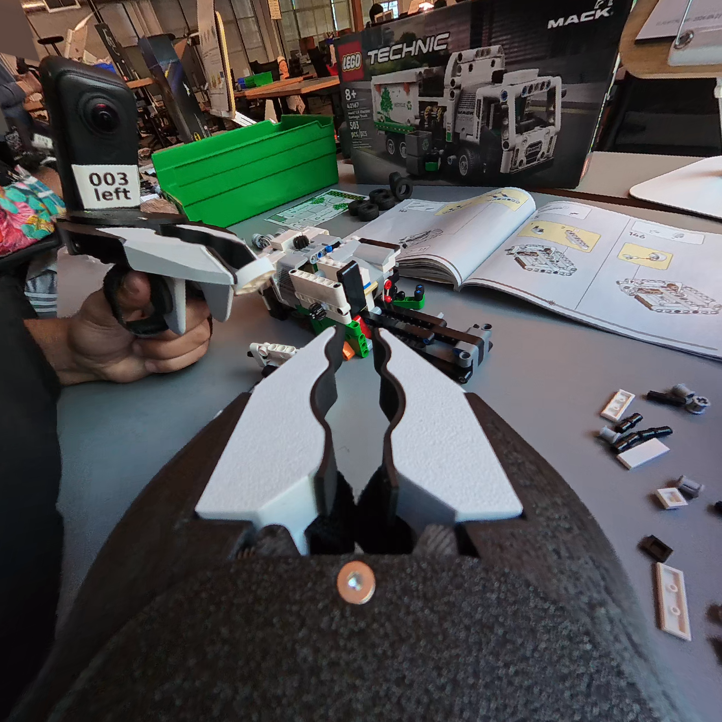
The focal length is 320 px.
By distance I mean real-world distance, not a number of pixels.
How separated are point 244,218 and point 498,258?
17.26 inches

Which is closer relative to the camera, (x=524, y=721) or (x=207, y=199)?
(x=524, y=721)

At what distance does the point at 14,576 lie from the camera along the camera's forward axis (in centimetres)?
15.9

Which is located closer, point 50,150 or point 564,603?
point 564,603

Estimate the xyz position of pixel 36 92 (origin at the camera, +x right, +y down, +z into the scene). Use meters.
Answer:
(-2.637, -2.176, 2.608)

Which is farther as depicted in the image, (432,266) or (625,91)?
(625,91)

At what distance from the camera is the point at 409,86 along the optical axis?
44.2cm

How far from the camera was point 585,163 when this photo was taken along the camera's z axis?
39.2 cm

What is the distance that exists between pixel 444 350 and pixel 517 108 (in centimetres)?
36.1

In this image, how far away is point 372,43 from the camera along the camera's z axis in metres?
0.435

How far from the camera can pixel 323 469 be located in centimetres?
7.2

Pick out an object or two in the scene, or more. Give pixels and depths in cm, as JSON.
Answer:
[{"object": "green bin", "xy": [245, 170], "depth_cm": 50.7}, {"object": "open instruction booklet", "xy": [556, 251], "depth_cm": 29.1}, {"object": "small white sub-assembly", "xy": [270, 350], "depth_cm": 23.3}]

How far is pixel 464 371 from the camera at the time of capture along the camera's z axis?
0.218 metres

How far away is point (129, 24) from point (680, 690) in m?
7.693

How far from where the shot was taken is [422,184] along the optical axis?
519mm

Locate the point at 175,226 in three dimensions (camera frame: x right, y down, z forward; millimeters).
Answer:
(-123, -89, 213)

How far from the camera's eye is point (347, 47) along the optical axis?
0.455 metres

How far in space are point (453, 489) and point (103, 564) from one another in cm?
6.6
